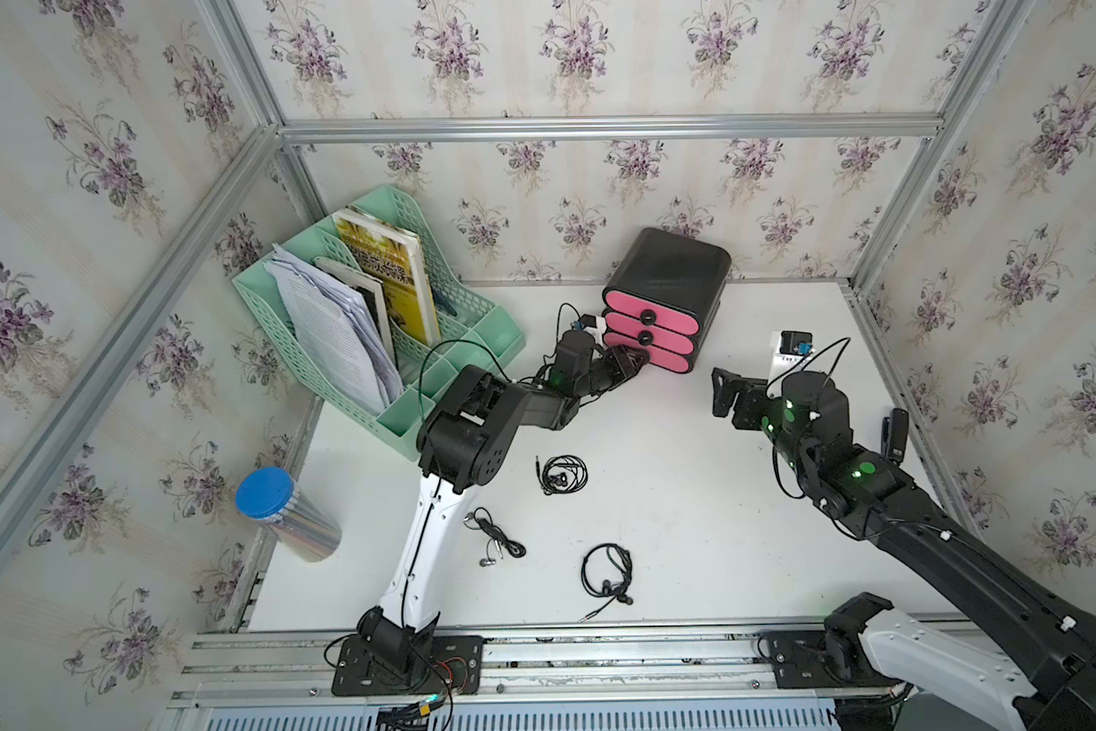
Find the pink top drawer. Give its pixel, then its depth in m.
(686, 321), 0.945 m
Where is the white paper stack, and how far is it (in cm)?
(343, 345), 87.4 cm
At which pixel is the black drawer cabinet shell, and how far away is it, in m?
(685, 276), 1.016 m
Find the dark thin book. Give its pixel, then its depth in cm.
(372, 289), 92.9 cm
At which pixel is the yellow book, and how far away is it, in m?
(395, 257), 0.940 m
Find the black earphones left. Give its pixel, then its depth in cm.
(479, 518), 87.9 cm
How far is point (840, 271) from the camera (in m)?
1.269
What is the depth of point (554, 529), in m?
0.888
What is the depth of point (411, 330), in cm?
105.2
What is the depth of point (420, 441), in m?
0.632
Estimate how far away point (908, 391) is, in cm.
110.5
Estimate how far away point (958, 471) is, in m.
0.972
